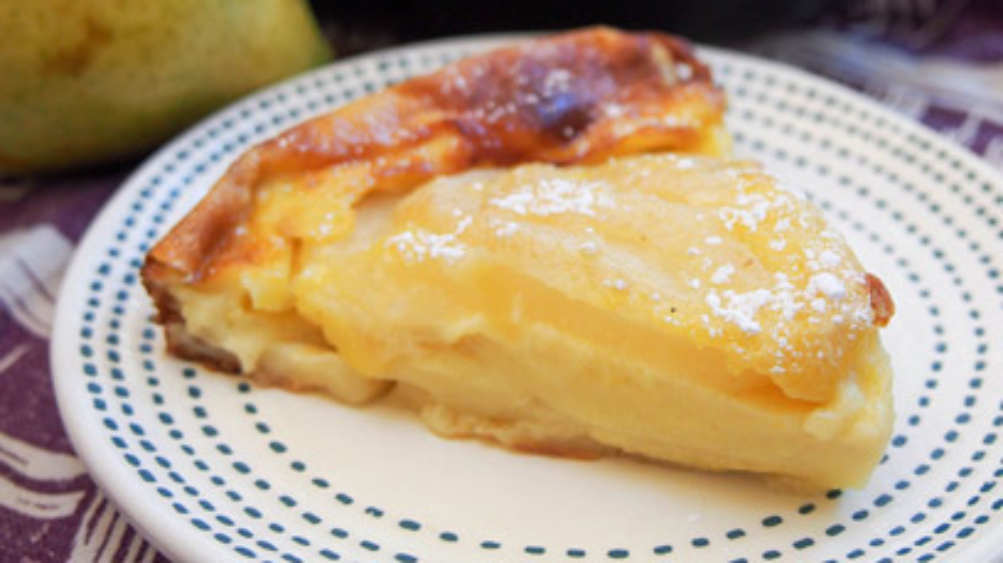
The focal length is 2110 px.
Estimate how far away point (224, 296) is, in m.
0.338
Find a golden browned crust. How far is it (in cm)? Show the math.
Position in the image: (458, 136)
Endpoints: (148, 254), (694, 57)
Apparent size = √((694 − 148)² + (254 − 57)²) = 580 px
True size ≈ 10.0 cm
Distance = focal length × true size / apparent size = 2110 × 10.0 / 580 = 36.4 cm
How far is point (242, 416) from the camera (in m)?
0.332
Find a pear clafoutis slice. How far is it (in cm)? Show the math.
Position in the image: (542, 266)
Endpoints: (188, 215), (881, 325)
Apparent size = √((881 − 188)² + (325 − 215)²) = 702 px
True size ≈ 11.1 cm
Distance = focal length × true size / apparent size = 2110 × 11.1 / 702 = 33.4 cm
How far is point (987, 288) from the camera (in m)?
0.357
